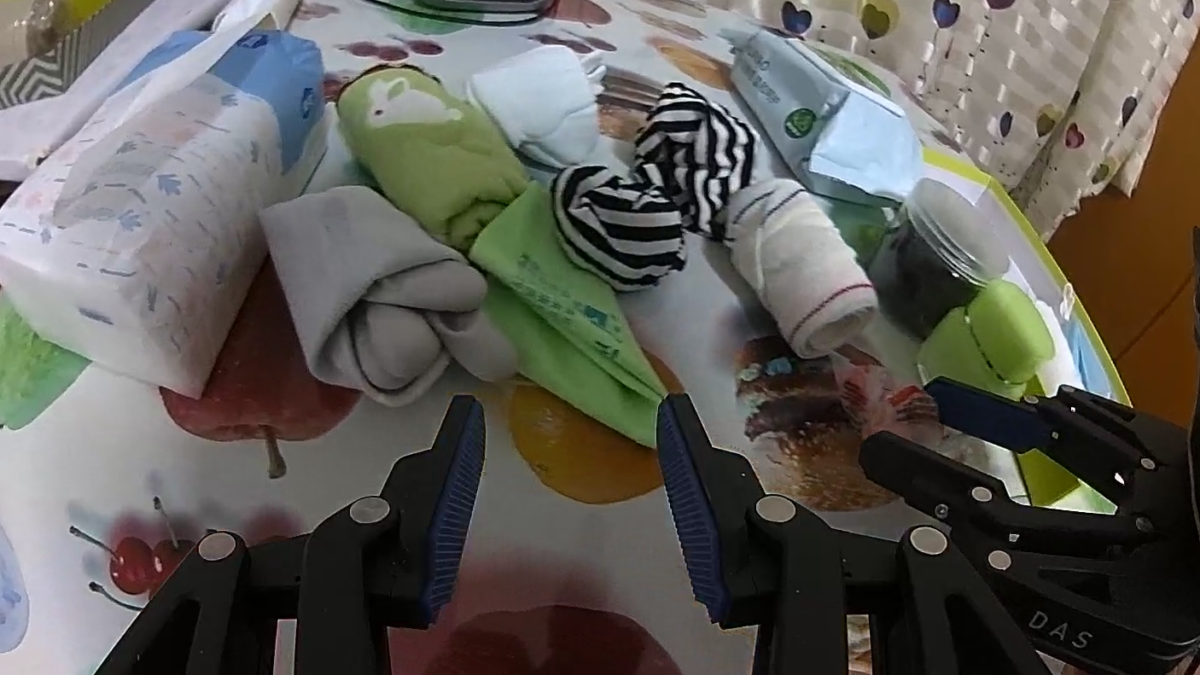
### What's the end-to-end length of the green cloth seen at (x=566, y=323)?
~8.4 cm

